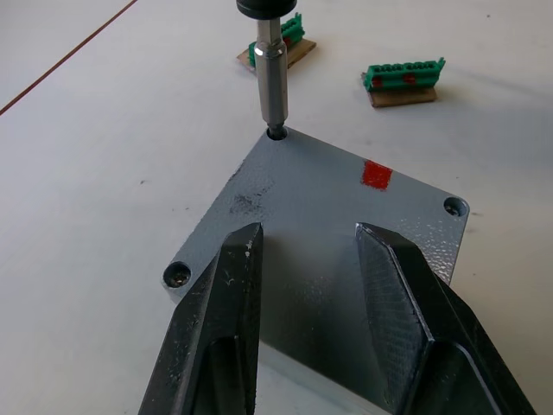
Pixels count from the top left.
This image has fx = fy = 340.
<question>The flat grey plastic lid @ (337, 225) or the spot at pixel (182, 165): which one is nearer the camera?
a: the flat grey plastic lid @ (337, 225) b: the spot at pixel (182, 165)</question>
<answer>a</answer>
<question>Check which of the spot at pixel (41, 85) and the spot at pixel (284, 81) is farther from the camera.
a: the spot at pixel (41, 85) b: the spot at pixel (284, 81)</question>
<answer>a</answer>
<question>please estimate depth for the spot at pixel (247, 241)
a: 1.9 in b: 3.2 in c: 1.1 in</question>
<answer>b</answer>
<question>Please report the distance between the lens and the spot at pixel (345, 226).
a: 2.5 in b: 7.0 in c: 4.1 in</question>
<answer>c</answer>
